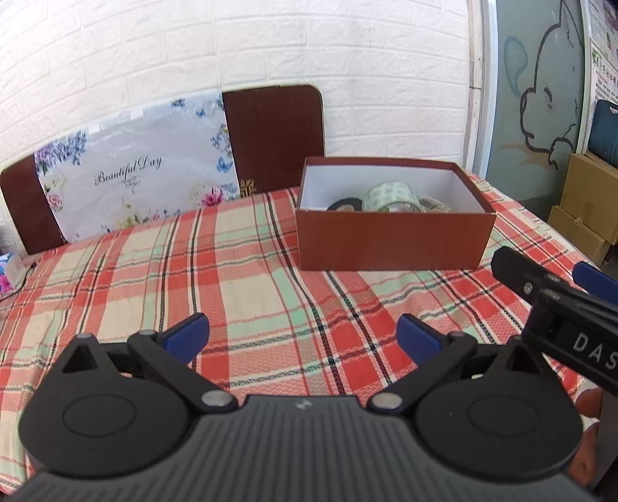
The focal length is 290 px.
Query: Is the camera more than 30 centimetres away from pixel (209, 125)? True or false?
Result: true
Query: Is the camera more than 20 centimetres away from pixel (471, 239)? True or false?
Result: true
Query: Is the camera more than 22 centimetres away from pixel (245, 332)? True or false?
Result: true
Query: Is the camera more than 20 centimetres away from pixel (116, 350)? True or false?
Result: false
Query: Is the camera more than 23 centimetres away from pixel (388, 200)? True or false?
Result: true
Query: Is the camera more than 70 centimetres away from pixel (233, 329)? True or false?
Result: false
